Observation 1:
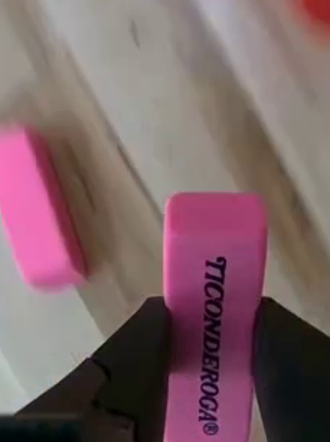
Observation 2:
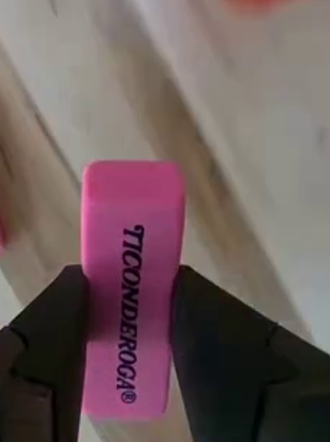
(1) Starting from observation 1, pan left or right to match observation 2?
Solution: Right.
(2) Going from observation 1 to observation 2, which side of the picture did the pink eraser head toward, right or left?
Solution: Left.
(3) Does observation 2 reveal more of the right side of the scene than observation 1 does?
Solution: Yes.
